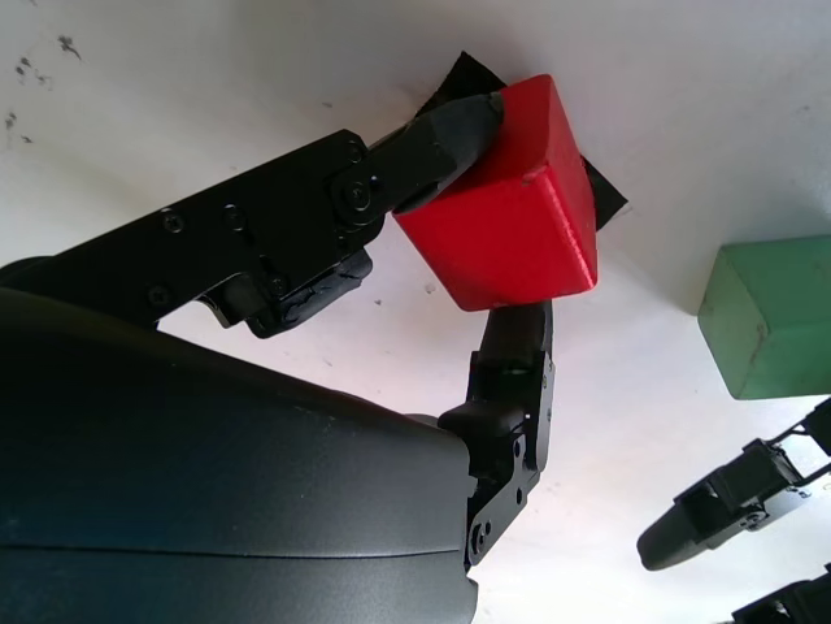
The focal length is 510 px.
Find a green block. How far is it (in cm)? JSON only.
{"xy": [766, 308], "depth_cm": 17.6}
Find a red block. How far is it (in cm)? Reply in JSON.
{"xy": [477, 233], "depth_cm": 13.9}
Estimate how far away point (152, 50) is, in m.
0.161
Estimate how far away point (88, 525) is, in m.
0.047
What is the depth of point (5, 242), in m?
0.218
